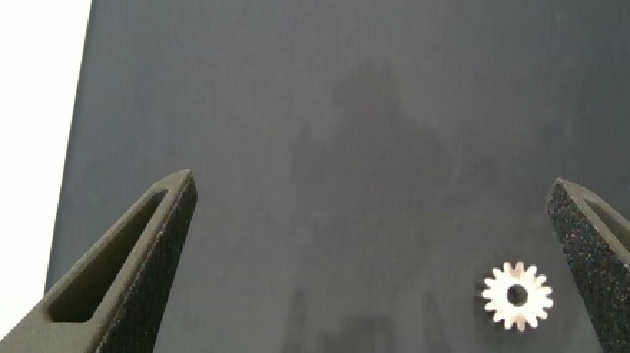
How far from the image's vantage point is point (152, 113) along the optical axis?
0.447m

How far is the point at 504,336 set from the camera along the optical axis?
1.177 feet

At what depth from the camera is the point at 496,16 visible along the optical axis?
0.438 metres

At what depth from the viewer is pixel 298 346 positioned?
376 millimetres

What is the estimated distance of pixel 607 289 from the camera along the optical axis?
0.093 meters

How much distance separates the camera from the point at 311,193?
16.15 inches

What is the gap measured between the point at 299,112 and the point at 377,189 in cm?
10.2

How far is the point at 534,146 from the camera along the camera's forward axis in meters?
0.400

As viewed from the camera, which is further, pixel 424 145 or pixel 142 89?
pixel 142 89

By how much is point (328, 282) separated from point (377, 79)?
0.190 metres

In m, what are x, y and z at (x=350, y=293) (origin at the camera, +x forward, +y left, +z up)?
(0.382, -0.029, -0.098)

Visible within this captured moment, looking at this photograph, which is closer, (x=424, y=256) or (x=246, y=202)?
(x=424, y=256)

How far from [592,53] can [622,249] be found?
0.399m

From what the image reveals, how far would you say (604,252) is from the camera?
0.094 meters

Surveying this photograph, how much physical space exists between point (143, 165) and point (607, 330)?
40.6cm

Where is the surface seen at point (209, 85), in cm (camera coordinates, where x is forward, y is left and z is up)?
(44.9, 9.9, 8.6)

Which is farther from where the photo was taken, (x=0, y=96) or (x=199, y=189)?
(x=0, y=96)

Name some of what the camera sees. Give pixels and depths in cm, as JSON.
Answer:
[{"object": "larger gear", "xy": [516, 297], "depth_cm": 36.7}]
